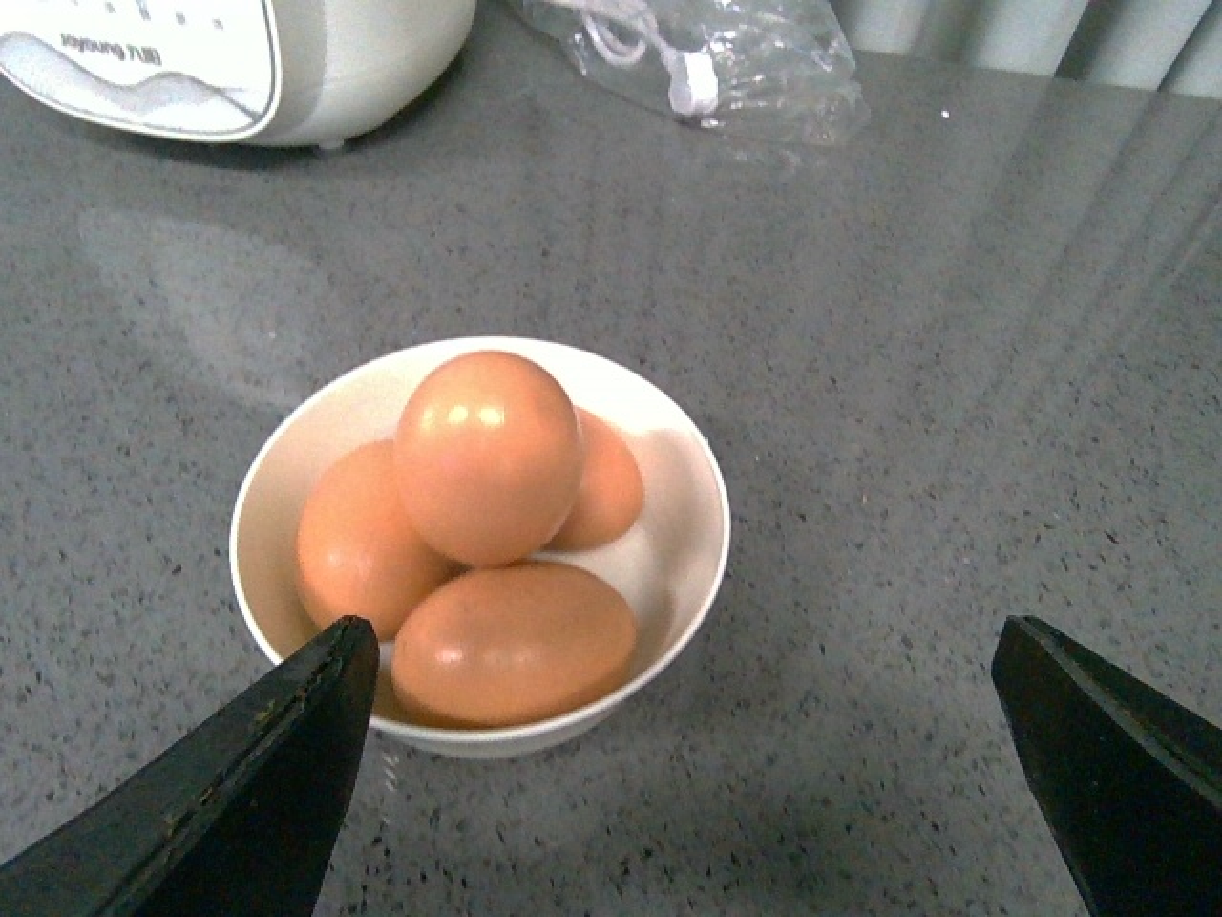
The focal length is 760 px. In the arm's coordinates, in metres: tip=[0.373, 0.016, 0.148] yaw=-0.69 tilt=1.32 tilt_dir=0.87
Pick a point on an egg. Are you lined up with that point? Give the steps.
Egg: at (516, 644)
Where the gripper would land, going straight down: (626, 887)
Offset right in the image ≈ -0.027 m
Offset up in the image ≈ 0.034 m
Image right, in the arm's axes = (cos(yaw), sin(yaw)) = (cos(-0.69), sin(-0.69)) = (0.771, -0.637)
Image up, in the arm's axes = (-sin(yaw), cos(yaw)) = (0.637, 0.771)
Move = offset right * image right + offset up * image up = -0.027 * (0.771, -0.637) + 0.034 * (0.637, 0.771) = (0.001, 0.043) m
Goal = tip + move = (0.373, 0.016) + (0.001, 0.043) = (0.374, 0.059) m
Distance to move = sqrt(0.001^2 + 0.043^2) = 0.043 m
Lined up (within 0.02 m)? 0.043 >= 0.02, so no
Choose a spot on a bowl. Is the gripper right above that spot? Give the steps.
Bowl: at (669, 562)
Where the gripper would land, going straight down: (626, 887)
Offset right in the image ≈ 0.011 m
Offset up in the image ≈ 0.074 m
Image right, in the arm's axes = (cos(yaw), sin(yaw)) = (cos(-0.69), sin(-0.69)) = (0.771, -0.637)
Image up, in the arm's axes = (-sin(yaw), cos(yaw)) = (0.637, 0.771)
Move = offset right * image right + offset up * image up = 0.011 * (0.771, -0.637) + 0.074 * (0.637, 0.771) = (0.056, 0.050) m
Goal = tip + move = (0.373, 0.016) + (0.056, 0.050) = (0.429, 0.066) m
Distance to move = sqrt(0.056^2 + 0.050^2) = 0.075 m
Lined up (within 0.02 m)? 0.075 >= 0.02, so no
